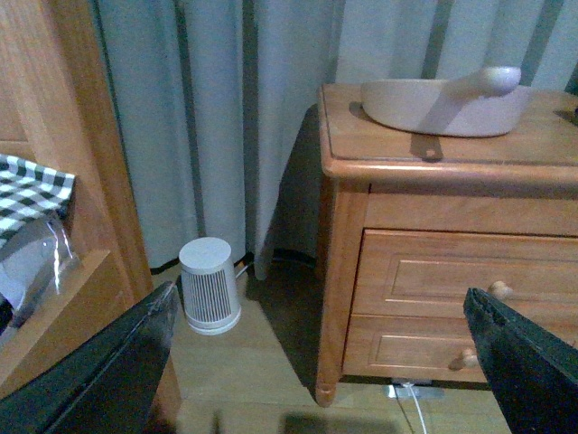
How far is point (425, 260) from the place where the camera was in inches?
17.95

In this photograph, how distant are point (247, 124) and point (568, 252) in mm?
612

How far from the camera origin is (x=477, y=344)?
0.315ft

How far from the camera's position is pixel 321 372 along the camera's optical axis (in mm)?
590

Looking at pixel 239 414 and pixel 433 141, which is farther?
pixel 239 414

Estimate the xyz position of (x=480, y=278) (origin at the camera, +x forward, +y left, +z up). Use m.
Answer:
(0.465, -0.249, -0.074)

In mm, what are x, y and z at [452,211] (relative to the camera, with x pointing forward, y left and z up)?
(413, -188, 13)

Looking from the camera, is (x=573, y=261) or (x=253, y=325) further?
(x=253, y=325)

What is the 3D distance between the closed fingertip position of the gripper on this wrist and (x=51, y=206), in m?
0.31

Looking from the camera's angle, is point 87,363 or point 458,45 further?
point 458,45

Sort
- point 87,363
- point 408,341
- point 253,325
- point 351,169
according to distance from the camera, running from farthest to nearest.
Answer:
1. point 253,325
2. point 408,341
3. point 351,169
4. point 87,363

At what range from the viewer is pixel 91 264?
1.183 feet

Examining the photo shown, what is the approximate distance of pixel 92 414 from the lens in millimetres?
66

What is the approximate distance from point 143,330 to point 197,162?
0.80 meters

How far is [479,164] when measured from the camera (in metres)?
0.39

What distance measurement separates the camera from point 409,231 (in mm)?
438

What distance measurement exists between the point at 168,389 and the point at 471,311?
61.2 centimetres

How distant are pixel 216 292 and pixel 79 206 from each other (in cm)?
45.6

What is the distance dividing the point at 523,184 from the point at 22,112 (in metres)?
0.50

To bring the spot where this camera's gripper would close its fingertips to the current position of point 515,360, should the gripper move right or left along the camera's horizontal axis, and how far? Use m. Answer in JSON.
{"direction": "right", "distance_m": 0.043}

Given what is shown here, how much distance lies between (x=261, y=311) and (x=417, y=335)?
42.2 centimetres

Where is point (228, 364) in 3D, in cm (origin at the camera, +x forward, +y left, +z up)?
(73.2, 12.1, -29.0)

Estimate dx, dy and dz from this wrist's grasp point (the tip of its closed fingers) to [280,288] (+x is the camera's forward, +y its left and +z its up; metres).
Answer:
(0.842, 0.030, -0.153)

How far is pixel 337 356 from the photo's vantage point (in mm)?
564

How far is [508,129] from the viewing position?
1.488 feet

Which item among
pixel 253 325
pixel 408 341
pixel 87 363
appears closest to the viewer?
pixel 87 363

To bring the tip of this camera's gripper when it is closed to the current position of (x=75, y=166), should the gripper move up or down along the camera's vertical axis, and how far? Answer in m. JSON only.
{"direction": "up", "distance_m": 0.073}
